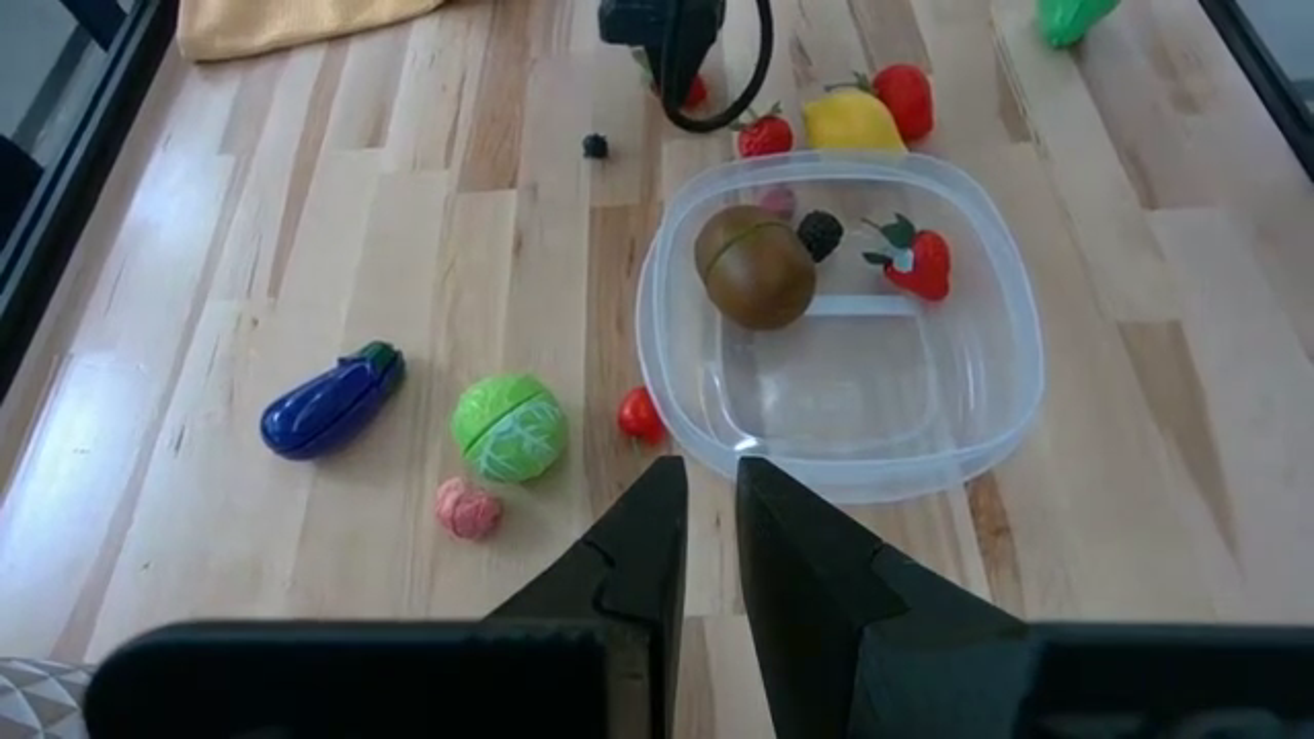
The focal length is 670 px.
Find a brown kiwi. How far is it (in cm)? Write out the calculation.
Position in the image: (750, 255)
Edges: (708, 290), (802, 243)
Size in the image = sqrt((802 - 708)**2 + (290 - 243)**2) = 105 px
Real size ~ 5.0 cm
Distance from the camera = focal length * real size / size in the image = 670 * 5.0 / 105 = 31.9 cm
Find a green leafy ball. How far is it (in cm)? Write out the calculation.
Position in the image: (508, 419)
Edges: (485, 378), (534, 478)
Size in the image = sqrt((534 - 485)**2 + (478 - 378)**2) = 111 px
Real size ~ 5.0 cm
Distance from the camera = focal length * real size / size in the image = 670 * 5.0 / 111 = 30.2 cm
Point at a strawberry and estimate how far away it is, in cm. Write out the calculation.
Position in the image: (764, 134)
Edges: (737, 141), (788, 125)
Size in the image = sqrt((788 - 737)**2 + (141 - 125)**2) = 53 px
Real size ~ 3.0 cm
Distance from the camera = focal length * real size / size in the image = 670 * 3.0 / 53 = 37.9 cm
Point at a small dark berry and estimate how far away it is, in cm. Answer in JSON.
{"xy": [818, 228], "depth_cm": 34.3}
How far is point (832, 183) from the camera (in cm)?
38.0
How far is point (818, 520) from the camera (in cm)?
8.1
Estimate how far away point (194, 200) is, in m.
0.410
